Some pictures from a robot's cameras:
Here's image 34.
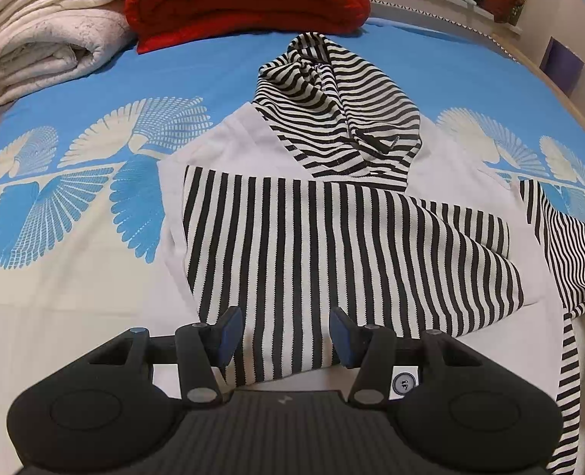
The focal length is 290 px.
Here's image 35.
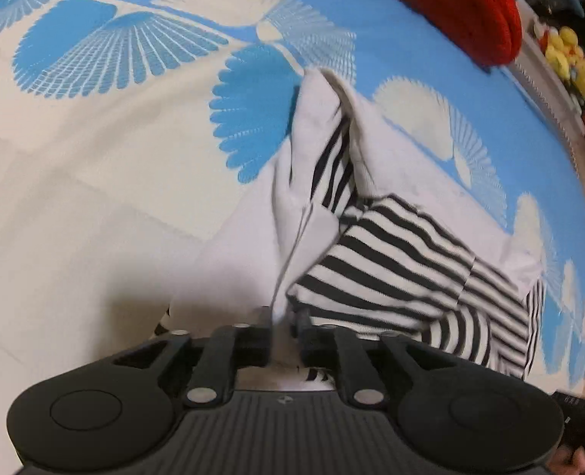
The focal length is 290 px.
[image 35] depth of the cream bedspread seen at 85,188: 147 mm
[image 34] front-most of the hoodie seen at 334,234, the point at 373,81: the hoodie seen at 334,234
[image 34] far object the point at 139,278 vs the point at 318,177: the point at 318,177
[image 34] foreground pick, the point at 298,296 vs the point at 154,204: the point at 298,296
